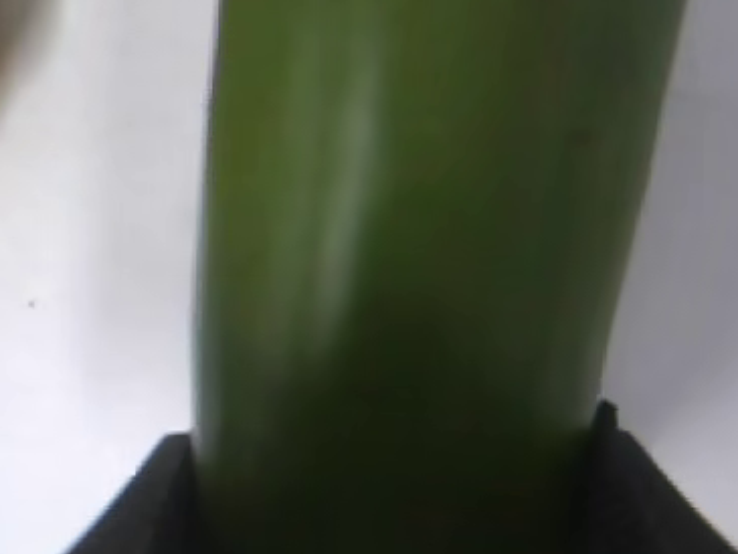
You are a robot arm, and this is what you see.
<question>From the viewpoint of this shot, is the cucumber at (425, 275) under 5cm away?</question>
<answer>No</answer>
<question>Which is the far one, the surface at (21, 530) or the surface at (439, 197)?</question>
<answer>The surface at (21, 530)</answer>
<question>is the surface at (512, 11) closer than 4cm to the camera</question>
<answer>No</answer>
<question>How far is it from the surface at (21, 530) over to the cucumber at (425, 275)?</question>
<answer>9.7cm</answer>
<question>Need depth of the surface at (96, 298) from the camera.</question>
<answer>14.6cm</answer>
<question>What depth would a depth sensor at the camera report for the surface at (324, 94)?</question>
<answer>8.9cm</answer>
<question>From the camera, how far is the surface at (336, 75)?</question>
<answer>8.9cm</answer>
